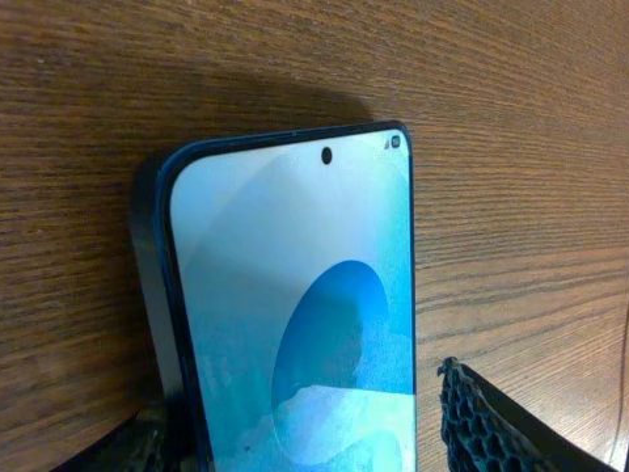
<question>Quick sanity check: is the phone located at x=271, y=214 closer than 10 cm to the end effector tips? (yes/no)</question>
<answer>Yes.</answer>
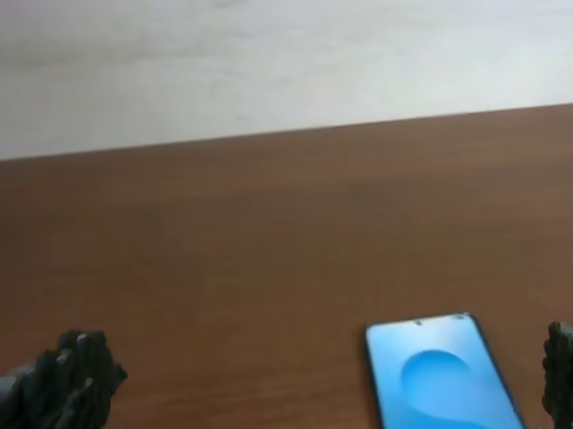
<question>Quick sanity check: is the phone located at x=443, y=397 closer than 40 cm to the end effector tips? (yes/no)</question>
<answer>Yes.</answer>
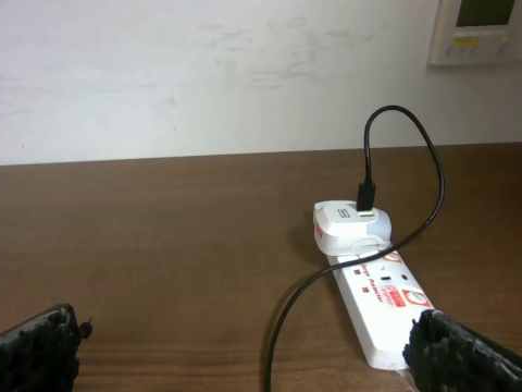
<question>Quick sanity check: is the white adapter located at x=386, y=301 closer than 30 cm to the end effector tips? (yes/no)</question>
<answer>Yes.</answer>
